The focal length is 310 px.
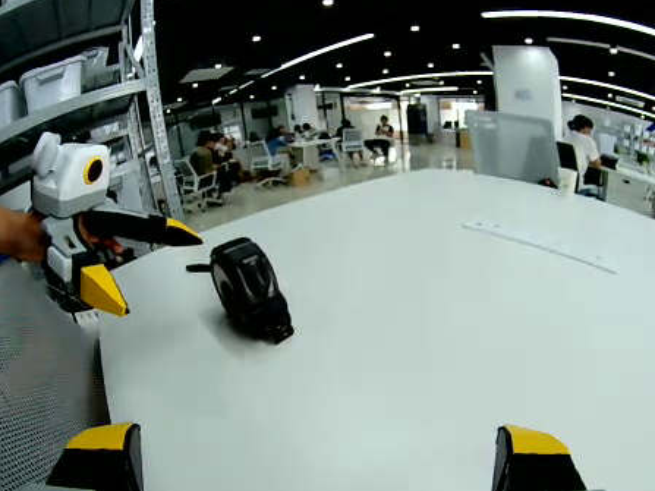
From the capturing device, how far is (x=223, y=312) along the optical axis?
0.334m

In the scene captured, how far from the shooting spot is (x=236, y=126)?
543.6 cm

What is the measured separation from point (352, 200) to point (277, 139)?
4927mm

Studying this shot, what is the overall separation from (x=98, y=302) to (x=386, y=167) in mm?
4906

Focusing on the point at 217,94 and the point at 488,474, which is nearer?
the point at 488,474

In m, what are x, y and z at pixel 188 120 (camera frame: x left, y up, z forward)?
(2.550, 2.383, 5.056)

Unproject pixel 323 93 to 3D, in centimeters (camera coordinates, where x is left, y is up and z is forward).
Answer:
(6.7, 299.4, 556.4)

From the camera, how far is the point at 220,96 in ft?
17.117

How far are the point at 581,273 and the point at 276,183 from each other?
489.1cm

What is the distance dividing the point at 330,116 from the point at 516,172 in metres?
5.107

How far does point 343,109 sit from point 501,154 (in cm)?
504.2

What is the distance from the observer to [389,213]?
0.618 meters

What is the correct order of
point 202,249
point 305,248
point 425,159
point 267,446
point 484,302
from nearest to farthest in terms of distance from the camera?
point 267,446
point 484,302
point 305,248
point 202,249
point 425,159

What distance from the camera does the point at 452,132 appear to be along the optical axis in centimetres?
526.2

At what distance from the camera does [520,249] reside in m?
0.408

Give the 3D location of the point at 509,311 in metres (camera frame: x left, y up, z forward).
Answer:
(-0.189, -0.064, 0.277)

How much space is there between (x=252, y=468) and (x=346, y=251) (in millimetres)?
340

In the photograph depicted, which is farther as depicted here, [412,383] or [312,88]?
[312,88]

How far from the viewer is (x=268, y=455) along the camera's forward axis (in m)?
0.164

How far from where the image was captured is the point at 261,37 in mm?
3995

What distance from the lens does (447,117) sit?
5331 millimetres

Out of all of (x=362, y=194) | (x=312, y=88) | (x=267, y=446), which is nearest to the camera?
(x=267, y=446)

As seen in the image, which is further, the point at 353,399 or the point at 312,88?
the point at 312,88
